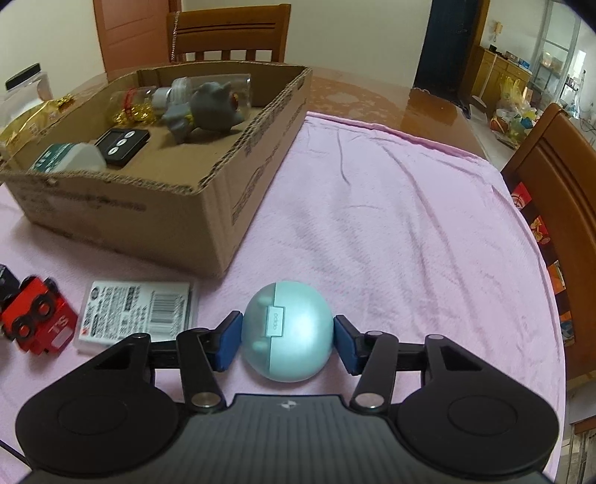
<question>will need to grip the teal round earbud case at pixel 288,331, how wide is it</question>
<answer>Around 4.3 cm, I'd say.</answer>
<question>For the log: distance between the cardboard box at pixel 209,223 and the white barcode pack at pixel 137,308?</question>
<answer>7.7 cm or so.</answer>
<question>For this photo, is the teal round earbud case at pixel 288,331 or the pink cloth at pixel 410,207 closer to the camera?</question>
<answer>Pretty sure it's the teal round earbud case.</answer>
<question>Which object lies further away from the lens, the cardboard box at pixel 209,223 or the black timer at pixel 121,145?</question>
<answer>The black timer, it's more distant.</answer>
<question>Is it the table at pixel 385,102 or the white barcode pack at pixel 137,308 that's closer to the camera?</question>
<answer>The white barcode pack is the nearer one.</answer>
